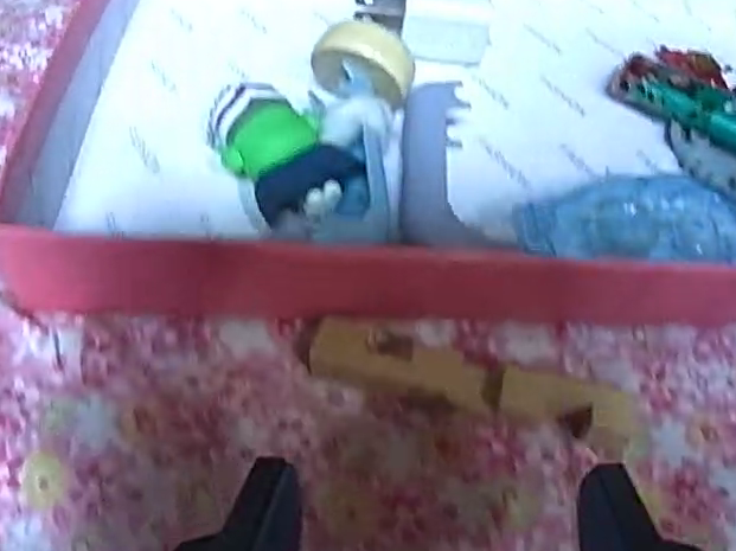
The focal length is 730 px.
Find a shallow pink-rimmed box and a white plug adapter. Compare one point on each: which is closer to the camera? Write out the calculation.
Shallow pink-rimmed box: pixel (466, 292), depth ≈ 16.6 cm
White plug adapter: pixel (447, 20), depth ≈ 22.1 cm
Compare the depths: 16.6 < 22.1
Answer: shallow pink-rimmed box
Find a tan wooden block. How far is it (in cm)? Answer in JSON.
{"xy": [466, 382], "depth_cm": 16.6}
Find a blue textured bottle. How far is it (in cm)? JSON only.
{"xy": [637, 219], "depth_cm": 19.3}
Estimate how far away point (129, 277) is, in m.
0.15
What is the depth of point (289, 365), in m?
0.17
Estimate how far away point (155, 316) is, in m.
0.17
